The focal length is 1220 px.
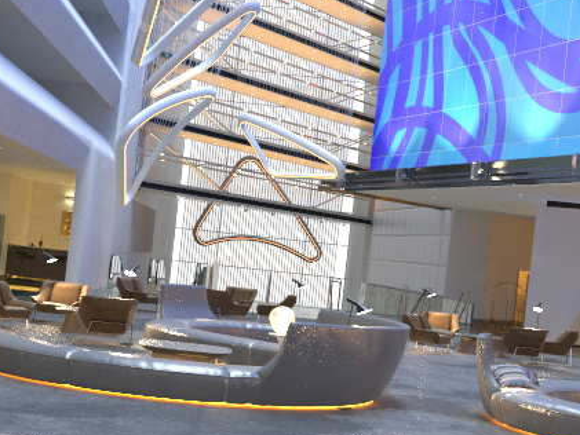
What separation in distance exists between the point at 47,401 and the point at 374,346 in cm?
392

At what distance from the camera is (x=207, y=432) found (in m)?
11.1

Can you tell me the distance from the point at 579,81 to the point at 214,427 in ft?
73.3

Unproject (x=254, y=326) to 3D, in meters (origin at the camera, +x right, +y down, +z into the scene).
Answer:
(-0.64, 1.95, 21.71)

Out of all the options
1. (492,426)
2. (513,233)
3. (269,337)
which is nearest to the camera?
(492,426)

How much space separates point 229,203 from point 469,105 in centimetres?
1708

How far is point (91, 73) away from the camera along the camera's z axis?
34343 millimetres

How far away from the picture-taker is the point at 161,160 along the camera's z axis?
48.0m

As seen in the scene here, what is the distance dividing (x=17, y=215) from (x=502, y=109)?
17.8 m

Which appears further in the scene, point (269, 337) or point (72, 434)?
point (269, 337)

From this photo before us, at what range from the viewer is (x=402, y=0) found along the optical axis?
43.0 m

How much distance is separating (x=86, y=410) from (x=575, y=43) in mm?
23271

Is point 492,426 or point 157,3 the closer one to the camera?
point 492,426

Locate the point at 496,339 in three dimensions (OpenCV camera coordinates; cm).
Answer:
(422, 250, 2506)

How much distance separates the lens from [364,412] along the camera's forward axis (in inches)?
551

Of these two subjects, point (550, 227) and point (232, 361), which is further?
point (550, 227)

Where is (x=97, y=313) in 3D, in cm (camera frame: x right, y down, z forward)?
(-297, 148, 1871)

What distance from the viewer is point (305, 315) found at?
3576 centimetres

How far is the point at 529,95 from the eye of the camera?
33.9 m

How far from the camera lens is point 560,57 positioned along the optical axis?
32.6 meters

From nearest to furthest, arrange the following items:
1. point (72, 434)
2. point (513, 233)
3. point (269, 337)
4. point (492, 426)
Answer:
point (72, 434) → point (492, 426) → point (269, 337) → point (513, 233)

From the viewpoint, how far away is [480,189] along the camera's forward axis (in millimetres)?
36001

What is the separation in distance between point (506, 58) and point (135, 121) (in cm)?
1080
